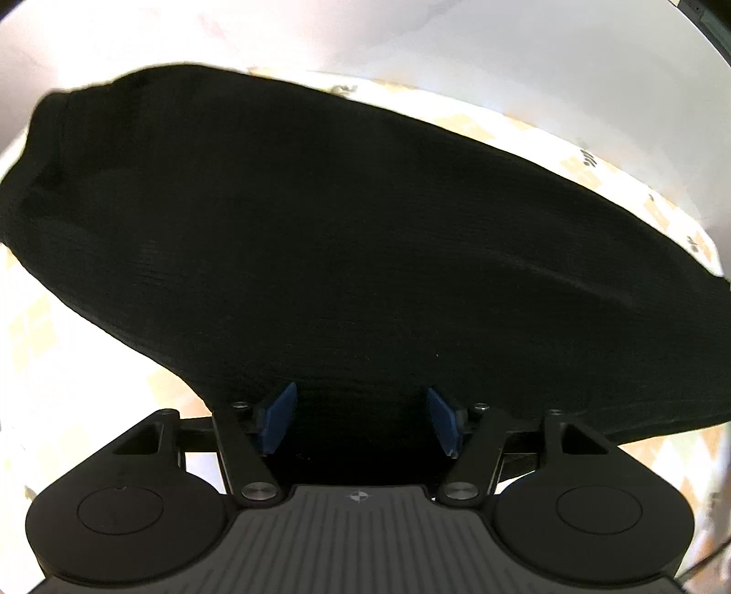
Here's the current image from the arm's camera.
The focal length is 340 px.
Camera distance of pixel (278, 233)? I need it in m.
0.186m
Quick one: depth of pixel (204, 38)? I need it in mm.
260mm
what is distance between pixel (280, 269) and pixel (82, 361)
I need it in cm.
16.8cm
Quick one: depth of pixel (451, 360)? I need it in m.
0.170m
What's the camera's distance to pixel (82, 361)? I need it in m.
0.179m
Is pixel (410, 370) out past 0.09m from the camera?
yes
